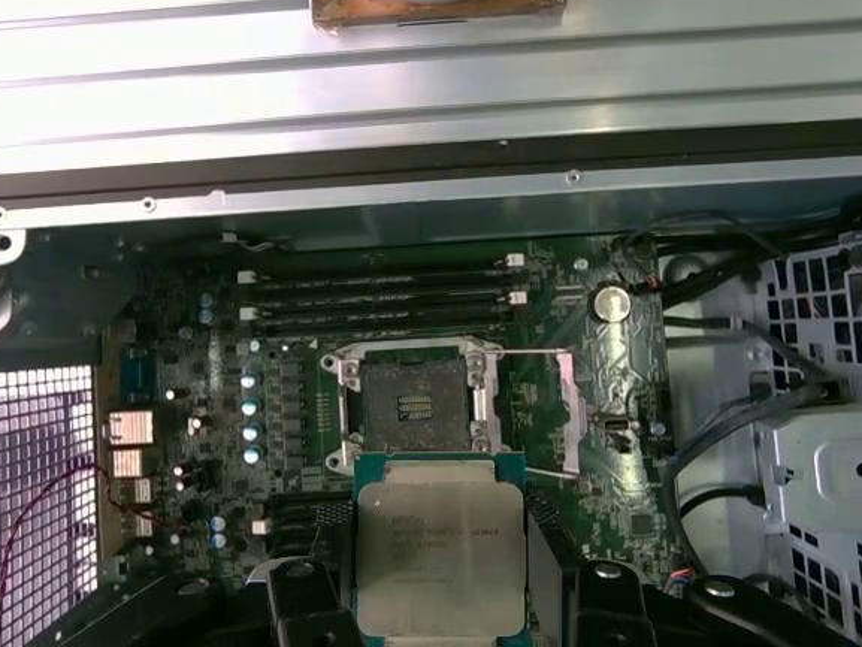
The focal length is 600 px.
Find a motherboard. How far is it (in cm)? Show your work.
Position in the image: (266, 363)
Endpoints: (103, 410), (668, 408)
Span in pixels = sqrt((668 - 103)^2 + (410 - 408)^2) = 565 px
Actual span: about 30.6 cm
Distance from the camera = focal length * actual span / span in pixels = 600 * 30.6 / 565 = 32.5 cm
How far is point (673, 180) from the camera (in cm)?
18.9
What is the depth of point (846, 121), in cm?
18.7
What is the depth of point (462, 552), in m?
0.152
